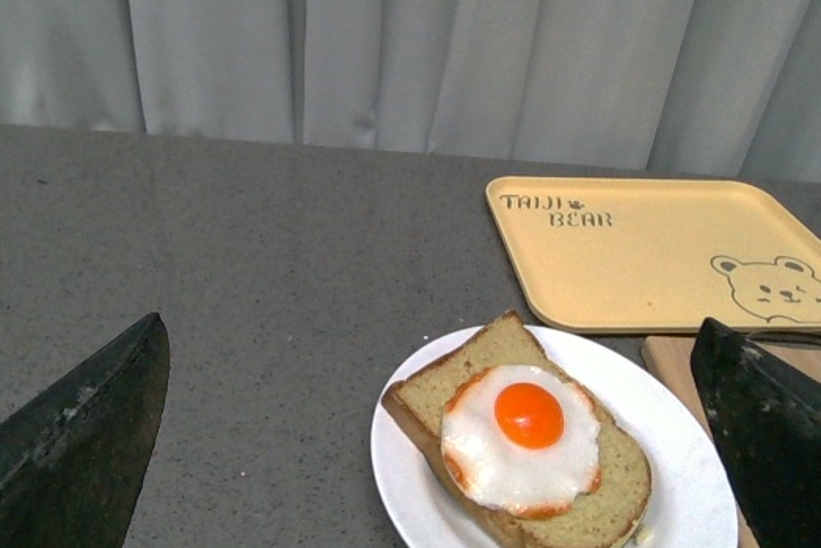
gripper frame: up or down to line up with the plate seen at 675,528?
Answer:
down
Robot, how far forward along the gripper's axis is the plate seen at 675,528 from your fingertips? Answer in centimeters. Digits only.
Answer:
12.9
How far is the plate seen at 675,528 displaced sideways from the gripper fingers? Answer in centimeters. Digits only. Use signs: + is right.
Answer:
15.6
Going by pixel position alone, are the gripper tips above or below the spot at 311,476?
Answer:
above
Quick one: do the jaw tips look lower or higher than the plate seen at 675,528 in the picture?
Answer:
higher
